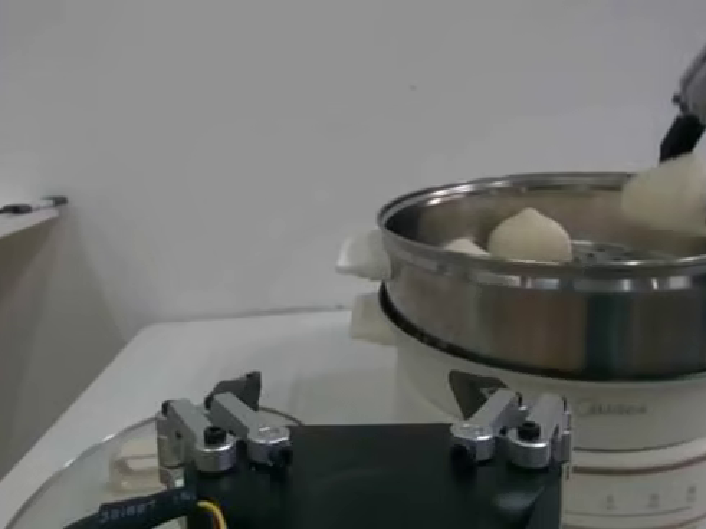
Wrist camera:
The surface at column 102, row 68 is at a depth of 65.9 cm.
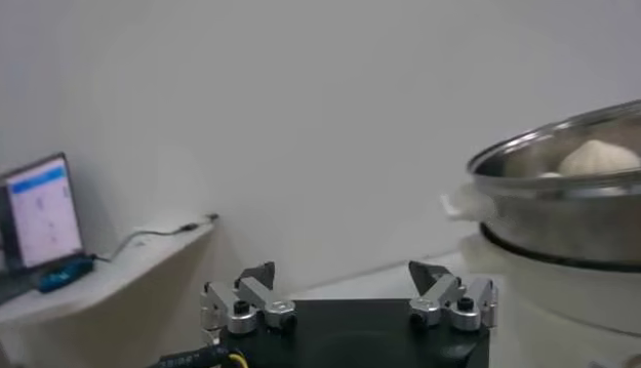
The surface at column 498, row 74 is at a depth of 60.1 cm.
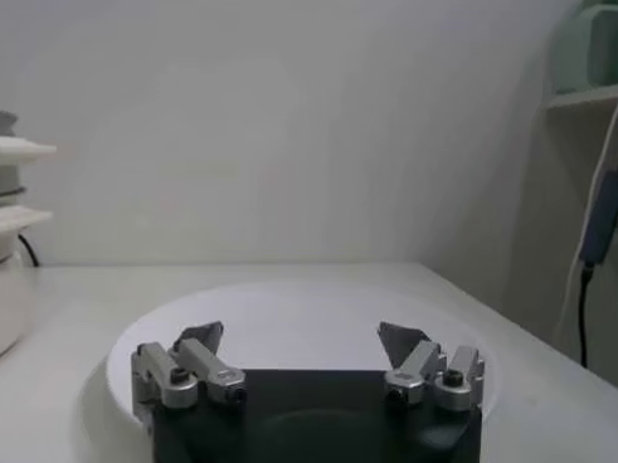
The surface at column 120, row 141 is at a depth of 63.2 cm.
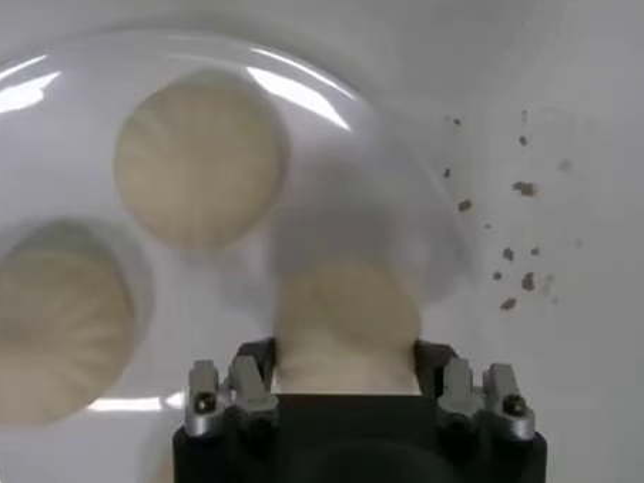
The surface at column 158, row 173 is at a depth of 22.5 cm.
